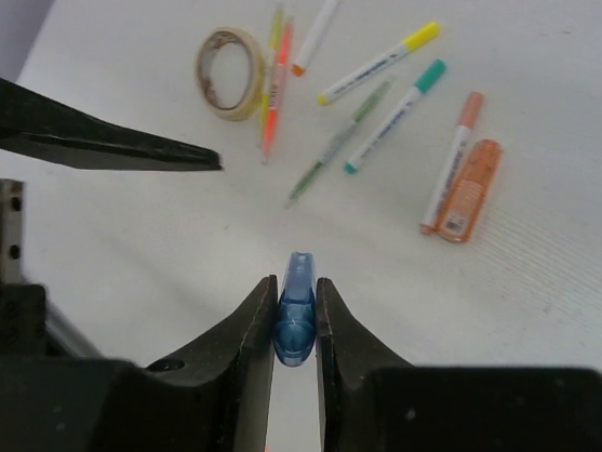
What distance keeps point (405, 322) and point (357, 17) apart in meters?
0.290

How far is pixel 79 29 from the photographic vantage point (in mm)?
596

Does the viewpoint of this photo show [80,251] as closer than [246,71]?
No

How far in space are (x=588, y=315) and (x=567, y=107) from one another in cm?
15.8

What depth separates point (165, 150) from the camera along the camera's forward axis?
6.16 inches

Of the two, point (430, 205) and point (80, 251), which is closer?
point (430, 205)

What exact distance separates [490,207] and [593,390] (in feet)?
1.077

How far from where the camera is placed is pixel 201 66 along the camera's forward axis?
1.549ft

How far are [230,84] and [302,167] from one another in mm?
133

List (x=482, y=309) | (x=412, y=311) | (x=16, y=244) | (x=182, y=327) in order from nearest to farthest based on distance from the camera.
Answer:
(x=16, y=244) → (x=482, y=309) → (x=412, y=311) → (x=182, y=327)

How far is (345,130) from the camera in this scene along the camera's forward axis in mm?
392

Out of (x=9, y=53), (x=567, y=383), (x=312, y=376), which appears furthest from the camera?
(x=9, y=53)

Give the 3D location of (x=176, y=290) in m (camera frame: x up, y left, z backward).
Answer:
(-0.069, 0.133, -0.455)

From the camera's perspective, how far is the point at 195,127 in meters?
0.478

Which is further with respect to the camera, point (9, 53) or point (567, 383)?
point (9, 53)

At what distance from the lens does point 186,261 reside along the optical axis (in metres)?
0.455

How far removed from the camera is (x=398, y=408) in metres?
0.031

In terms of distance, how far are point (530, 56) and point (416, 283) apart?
20.5cm

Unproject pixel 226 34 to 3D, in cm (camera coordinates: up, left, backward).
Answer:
(20.6, 8.0, -46.4)

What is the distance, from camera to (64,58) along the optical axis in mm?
601

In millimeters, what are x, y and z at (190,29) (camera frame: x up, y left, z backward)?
(228, 128, -504)

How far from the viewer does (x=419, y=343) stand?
0.340 metres

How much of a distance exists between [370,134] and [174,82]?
0.254 meters
